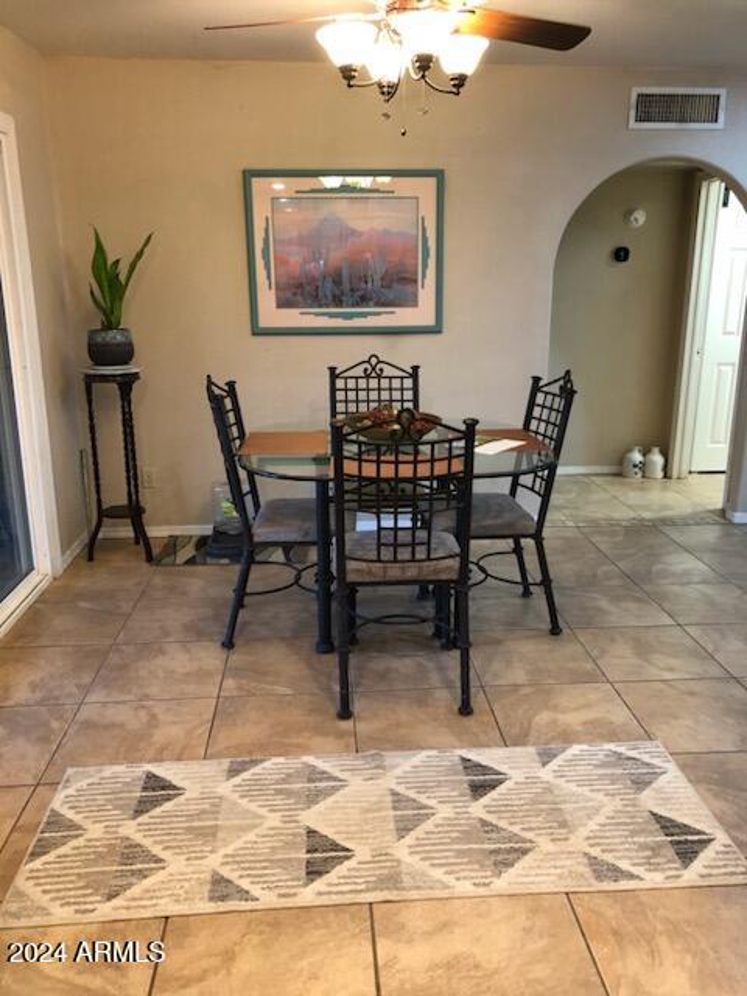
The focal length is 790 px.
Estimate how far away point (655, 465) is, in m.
5.613
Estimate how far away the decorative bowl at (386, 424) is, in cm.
278.5
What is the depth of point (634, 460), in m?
5.645
